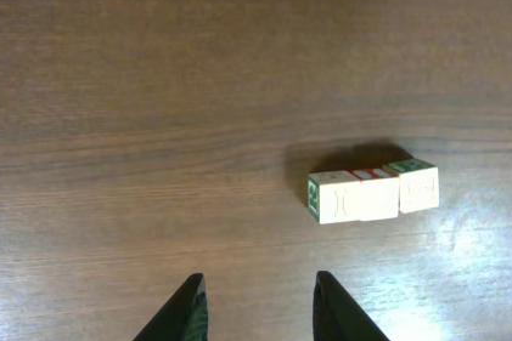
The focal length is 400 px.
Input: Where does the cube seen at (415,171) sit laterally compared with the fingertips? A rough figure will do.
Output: 11 centimetres to the right
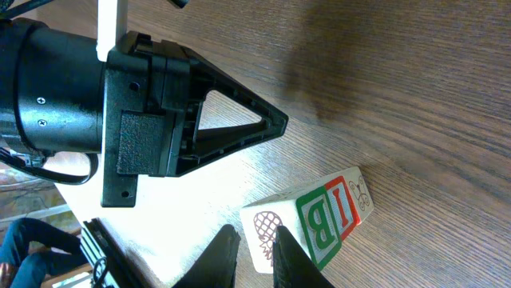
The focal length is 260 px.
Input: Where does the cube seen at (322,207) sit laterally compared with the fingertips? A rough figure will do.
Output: 3 centimetres to the right
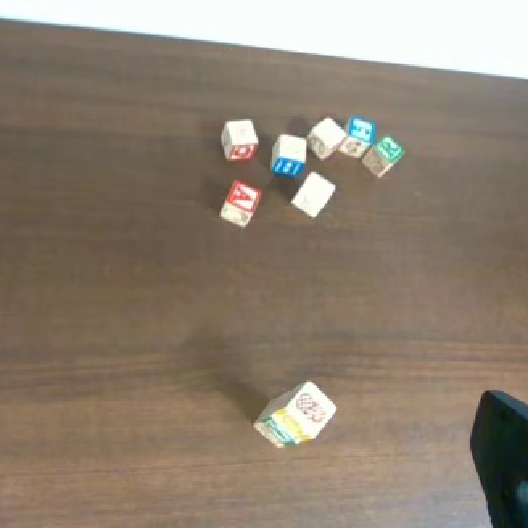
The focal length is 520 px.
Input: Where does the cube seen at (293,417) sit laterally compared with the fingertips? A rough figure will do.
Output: 5 centimetres to the right
